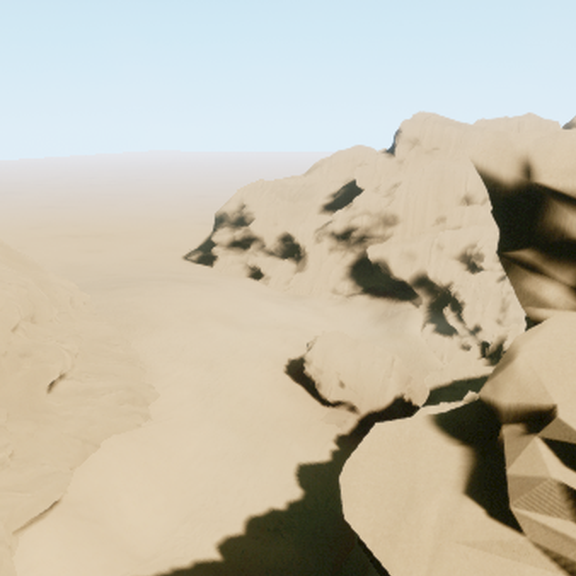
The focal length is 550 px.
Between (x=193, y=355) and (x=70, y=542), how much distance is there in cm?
2498

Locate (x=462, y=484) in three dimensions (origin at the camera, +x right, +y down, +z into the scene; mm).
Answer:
(1712, 1975, 5411)

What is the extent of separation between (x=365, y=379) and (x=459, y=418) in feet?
133

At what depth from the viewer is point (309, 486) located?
1429 inches

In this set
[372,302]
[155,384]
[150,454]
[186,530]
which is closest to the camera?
[186,530]

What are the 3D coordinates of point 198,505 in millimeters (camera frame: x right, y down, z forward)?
(-5584, 13506, 32361)

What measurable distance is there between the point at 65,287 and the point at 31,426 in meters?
19.8

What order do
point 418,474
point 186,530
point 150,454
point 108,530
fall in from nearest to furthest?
point 418,474
point 108,530
point 186,530
point 150,454

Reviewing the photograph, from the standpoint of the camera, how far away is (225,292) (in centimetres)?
7345

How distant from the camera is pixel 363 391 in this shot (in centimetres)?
4543

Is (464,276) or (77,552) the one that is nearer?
(77,552)

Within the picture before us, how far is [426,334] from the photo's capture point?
2527 inches

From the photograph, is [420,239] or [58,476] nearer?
[58,476]

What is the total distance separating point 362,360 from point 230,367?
11489 mm

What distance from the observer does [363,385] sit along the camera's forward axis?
45616mm

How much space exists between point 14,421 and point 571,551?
89.7ft

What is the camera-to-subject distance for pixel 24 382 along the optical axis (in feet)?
92.5

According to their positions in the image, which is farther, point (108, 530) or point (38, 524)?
point (108, 530)

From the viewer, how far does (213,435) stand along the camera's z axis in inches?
1522

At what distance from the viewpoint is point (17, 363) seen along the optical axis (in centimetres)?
2815

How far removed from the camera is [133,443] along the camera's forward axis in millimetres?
32981

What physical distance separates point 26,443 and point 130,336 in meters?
24.7

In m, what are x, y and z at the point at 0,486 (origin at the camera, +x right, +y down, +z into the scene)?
(-12.56, 8.72, 22.32)
